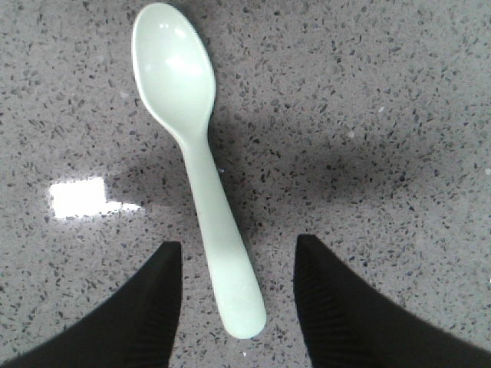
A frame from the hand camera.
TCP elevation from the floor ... 5.8 centimetres
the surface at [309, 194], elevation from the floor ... 0.0 centimetres
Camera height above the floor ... 17.3 centimetres
